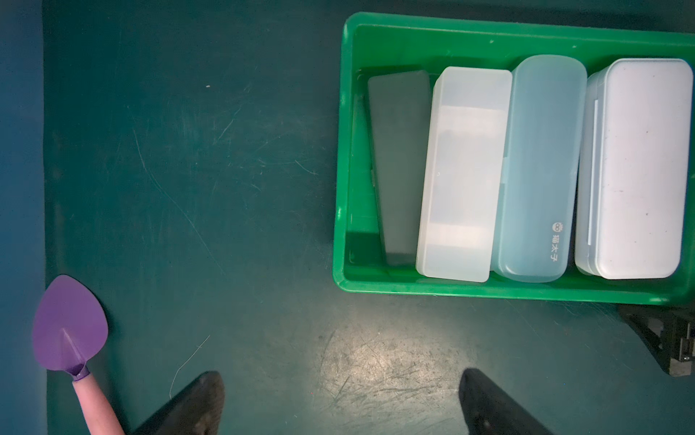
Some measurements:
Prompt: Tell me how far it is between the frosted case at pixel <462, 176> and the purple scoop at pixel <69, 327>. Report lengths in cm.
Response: 46.9

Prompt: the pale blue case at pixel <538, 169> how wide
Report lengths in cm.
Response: 7.7

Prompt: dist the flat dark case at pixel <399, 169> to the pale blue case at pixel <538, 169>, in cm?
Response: 14.3

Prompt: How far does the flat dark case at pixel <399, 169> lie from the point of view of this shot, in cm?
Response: 27.1

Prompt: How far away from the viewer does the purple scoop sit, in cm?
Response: 28.2

